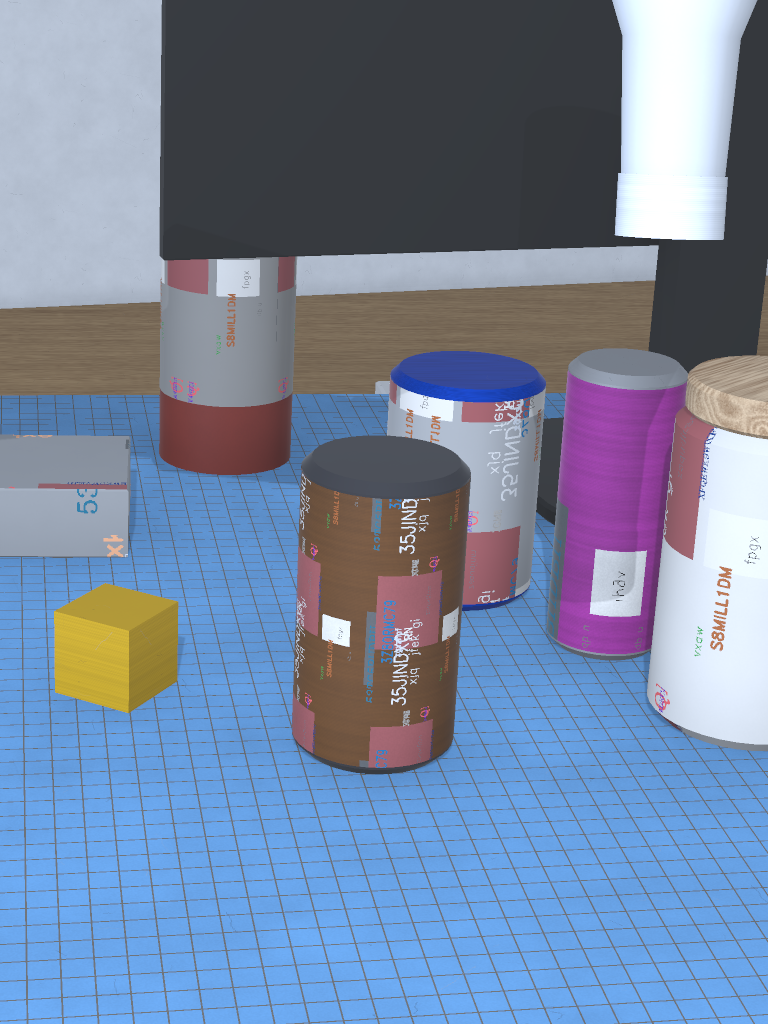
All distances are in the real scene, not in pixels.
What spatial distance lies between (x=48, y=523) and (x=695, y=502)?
1.124 ft

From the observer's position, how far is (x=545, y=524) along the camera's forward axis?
41.69 inches

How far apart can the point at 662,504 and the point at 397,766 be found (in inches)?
7.24

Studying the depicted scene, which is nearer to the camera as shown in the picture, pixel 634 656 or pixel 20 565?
pixel 634 656

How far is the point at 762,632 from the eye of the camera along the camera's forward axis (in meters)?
0.791

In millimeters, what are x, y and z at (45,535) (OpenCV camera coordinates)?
(-167, 12, 975)

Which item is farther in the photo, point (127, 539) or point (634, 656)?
point (127, 539)

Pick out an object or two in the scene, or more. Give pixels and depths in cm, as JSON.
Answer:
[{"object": "block", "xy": [116, 647], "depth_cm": 81.3}]

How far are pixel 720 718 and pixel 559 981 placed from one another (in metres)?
0.191

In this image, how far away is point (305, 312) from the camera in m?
4.266

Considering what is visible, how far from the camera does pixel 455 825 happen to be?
29.29 inches

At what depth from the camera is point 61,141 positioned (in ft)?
13.439

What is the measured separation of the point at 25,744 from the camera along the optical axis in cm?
78.9

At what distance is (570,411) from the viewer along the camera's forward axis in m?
0.868

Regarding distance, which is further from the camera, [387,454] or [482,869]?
[387,454]

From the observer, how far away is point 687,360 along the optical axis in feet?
3.591

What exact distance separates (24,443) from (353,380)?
2770mm

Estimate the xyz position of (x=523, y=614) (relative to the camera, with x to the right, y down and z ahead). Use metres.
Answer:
(0.066, 0.049, 0.940)
